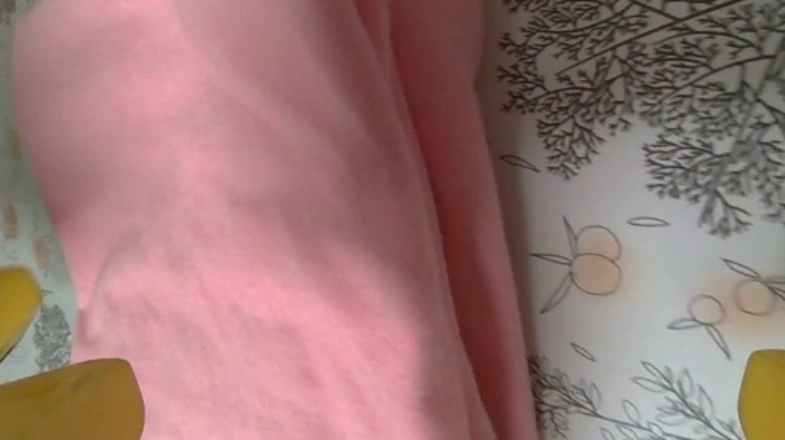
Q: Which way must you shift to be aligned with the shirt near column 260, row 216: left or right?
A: left
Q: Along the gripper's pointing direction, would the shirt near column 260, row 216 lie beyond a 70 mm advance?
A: no
